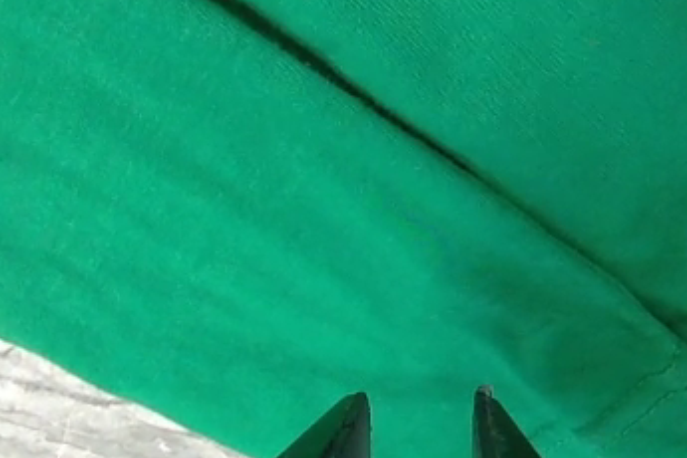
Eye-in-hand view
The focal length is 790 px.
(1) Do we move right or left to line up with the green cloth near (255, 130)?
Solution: From what I can see, left.
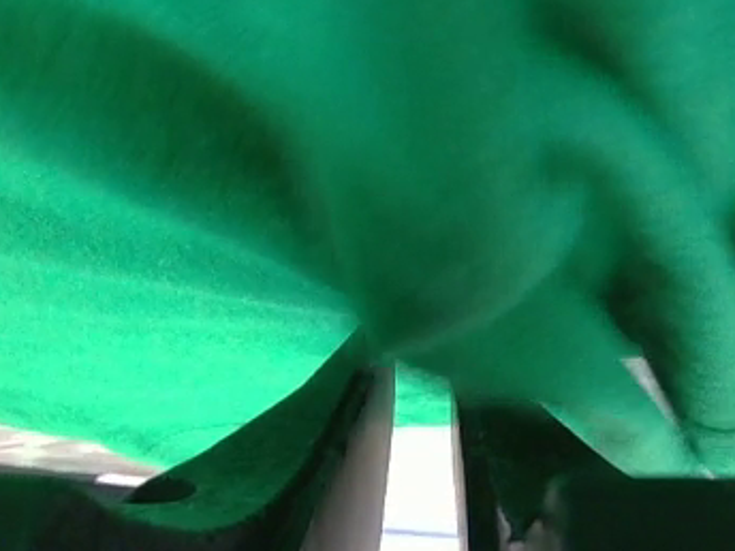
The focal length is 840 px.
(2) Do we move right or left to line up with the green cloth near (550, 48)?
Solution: From what I can see, right.
